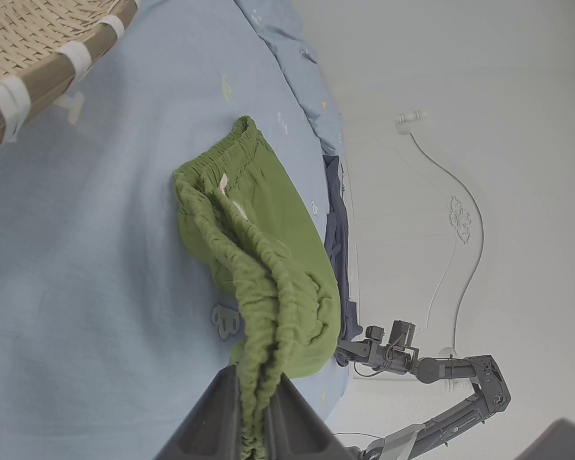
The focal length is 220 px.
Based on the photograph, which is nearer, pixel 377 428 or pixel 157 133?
pixel 157 133

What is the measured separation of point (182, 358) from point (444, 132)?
5.028 feet

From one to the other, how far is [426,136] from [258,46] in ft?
3.68

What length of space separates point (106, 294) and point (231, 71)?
0.34 m

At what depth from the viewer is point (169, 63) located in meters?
0.18

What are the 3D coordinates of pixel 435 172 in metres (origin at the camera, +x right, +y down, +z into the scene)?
(0.756, -0.298, 1.055)

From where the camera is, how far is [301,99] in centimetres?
65.2

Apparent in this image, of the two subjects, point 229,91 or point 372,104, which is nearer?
point 229,91

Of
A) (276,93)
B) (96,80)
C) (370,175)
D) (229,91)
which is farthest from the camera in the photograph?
(370,175)

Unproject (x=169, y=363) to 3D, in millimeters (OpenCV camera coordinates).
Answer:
(-86, 99, 135)

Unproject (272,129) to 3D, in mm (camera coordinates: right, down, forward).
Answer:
(-24, -187, 401)

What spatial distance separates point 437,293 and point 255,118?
0.96 m

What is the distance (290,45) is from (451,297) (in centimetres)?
106.7

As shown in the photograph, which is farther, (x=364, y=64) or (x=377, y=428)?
(x=364, y=64)

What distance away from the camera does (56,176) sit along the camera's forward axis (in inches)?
3.28

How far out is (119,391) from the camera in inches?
3.67

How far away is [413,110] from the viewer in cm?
127.8

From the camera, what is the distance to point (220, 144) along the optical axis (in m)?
0.23

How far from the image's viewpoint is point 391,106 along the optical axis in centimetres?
137.4

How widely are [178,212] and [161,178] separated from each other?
3.0cm

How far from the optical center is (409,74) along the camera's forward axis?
1.47 m

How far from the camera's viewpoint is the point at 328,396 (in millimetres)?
537

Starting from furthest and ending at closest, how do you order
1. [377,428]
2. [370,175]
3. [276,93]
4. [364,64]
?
[364,64]
[370,175]
[377,428]
[276,93]
